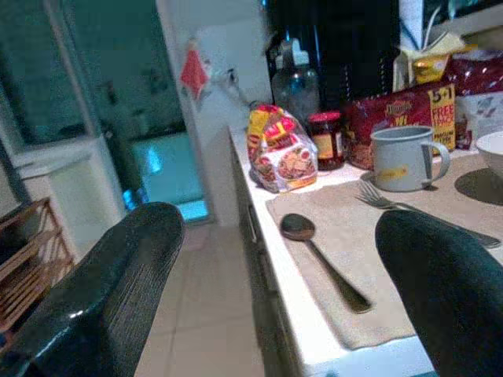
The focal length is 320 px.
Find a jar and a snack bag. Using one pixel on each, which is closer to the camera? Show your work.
Jar: at (325, 133), depth ≈ 58.7 cm
Snack bag: at (281, 152), depth ≈ 52.7 cm
Compare the depths: 52.7 < 58.7
Closer to the camera: snack bag
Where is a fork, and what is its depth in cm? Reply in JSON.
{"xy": [369, 195], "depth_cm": 45.2}
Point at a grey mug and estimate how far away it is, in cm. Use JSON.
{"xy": [402, 148], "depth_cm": 42.5}
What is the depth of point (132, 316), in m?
0.068
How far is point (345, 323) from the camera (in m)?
0.235
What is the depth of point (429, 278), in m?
0.076
